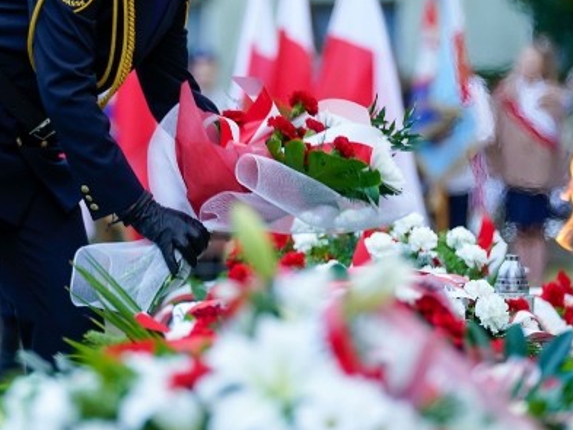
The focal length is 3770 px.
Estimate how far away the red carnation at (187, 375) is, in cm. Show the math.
Endpoints: (171, 388), (201, 359)
Real size ~ 6.5 cm
Size in pixels = sqrt((201 - 171)**2 + (388 - 359)**2) = 42 px
Distance = focal length * real size / size in pixels = 3770 * 6.5 / 42 = 583.5 cm
